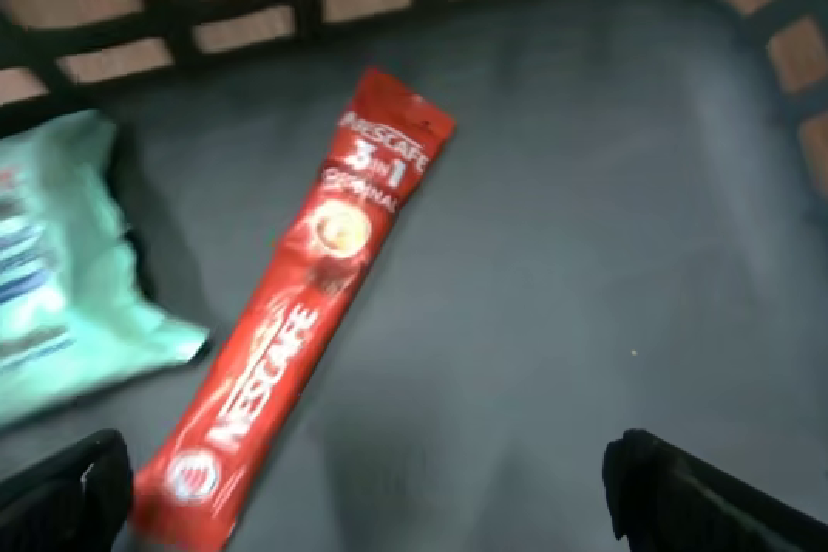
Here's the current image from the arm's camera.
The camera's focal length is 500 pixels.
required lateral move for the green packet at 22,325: Left
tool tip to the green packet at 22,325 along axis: 0.04 metres
